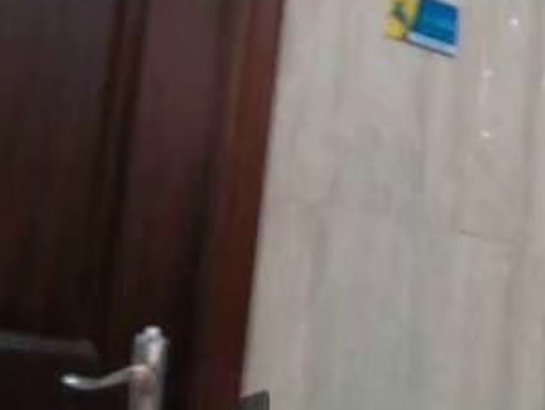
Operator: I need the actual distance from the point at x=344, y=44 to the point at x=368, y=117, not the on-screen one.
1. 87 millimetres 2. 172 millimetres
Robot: 1.
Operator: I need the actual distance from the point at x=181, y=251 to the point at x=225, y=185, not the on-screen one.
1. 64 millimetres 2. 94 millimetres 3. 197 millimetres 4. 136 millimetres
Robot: 4.
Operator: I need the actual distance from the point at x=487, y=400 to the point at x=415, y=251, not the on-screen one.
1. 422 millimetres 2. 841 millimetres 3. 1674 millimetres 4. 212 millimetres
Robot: 4.
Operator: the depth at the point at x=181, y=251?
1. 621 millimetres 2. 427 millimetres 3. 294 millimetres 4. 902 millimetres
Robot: 4.
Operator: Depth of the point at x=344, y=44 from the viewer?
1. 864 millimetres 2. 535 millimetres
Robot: 1.
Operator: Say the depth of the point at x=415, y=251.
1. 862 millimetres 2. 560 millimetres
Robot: 1.
